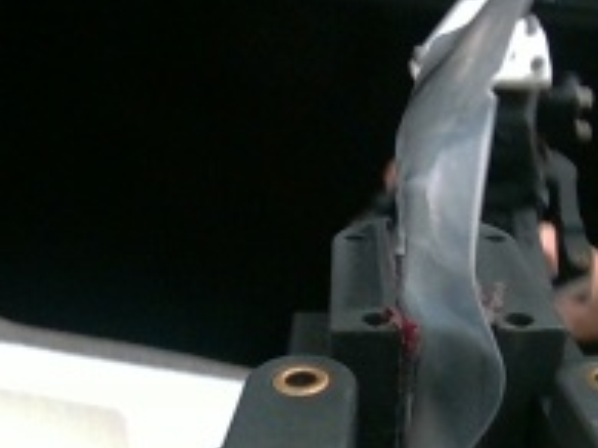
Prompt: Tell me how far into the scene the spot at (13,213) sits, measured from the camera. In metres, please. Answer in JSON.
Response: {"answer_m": 1.49}

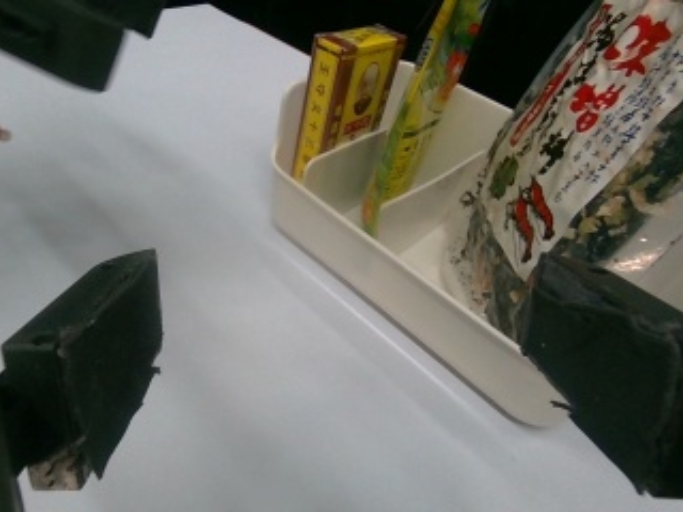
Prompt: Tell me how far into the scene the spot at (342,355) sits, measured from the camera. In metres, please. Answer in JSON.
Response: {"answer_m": 0.26}

